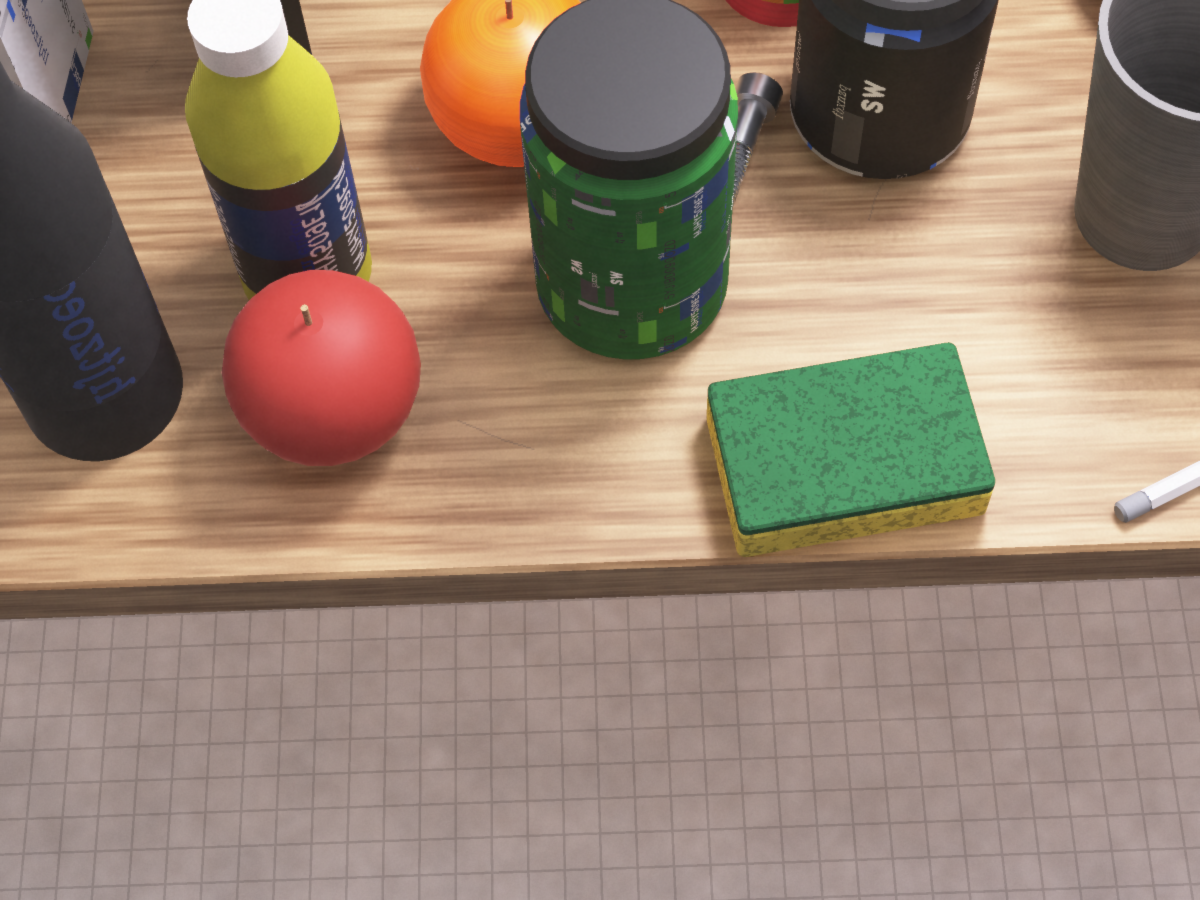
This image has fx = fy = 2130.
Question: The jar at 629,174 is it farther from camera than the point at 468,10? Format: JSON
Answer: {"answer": false}

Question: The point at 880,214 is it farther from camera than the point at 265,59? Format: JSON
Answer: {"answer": true}

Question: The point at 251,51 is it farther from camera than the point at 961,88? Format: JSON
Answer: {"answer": false}

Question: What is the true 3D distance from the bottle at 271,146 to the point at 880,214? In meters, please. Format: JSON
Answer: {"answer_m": 0.246}

